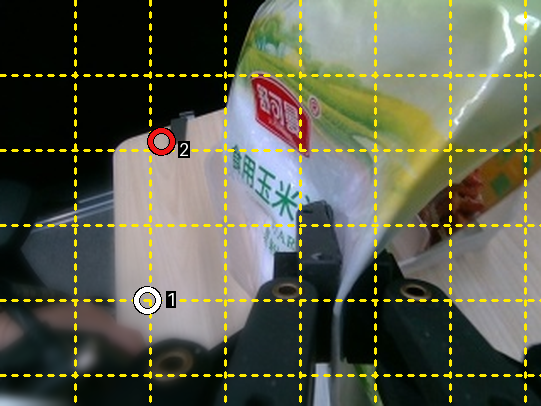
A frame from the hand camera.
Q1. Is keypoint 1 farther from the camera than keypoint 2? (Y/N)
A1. N

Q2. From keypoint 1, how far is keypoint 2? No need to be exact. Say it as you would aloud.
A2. Two hundred eleven millimetres

